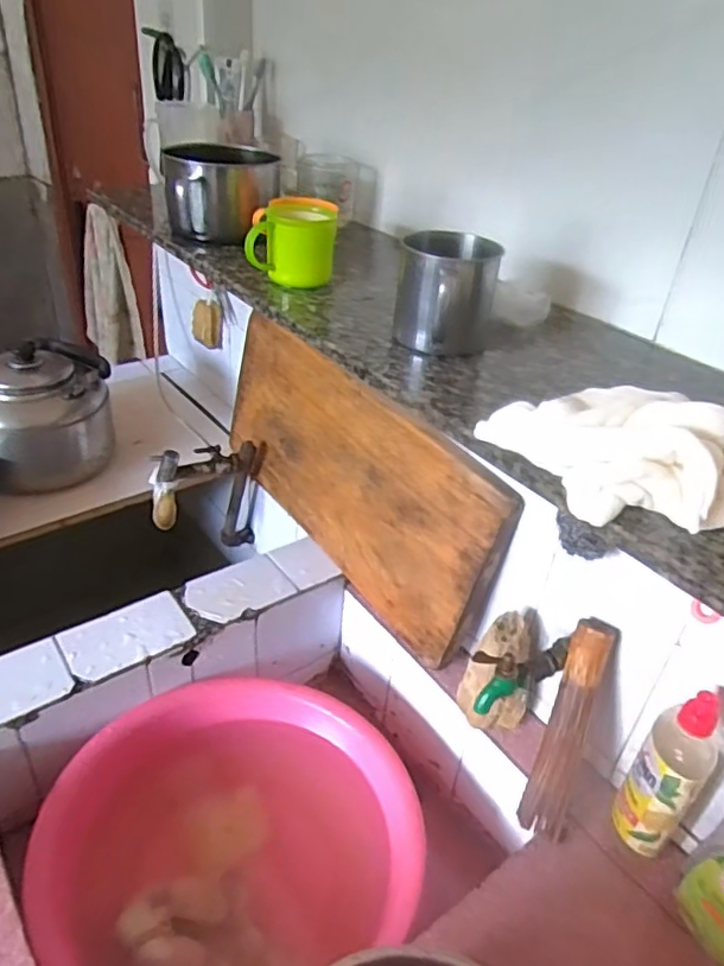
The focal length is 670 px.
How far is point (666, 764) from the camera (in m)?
0.62
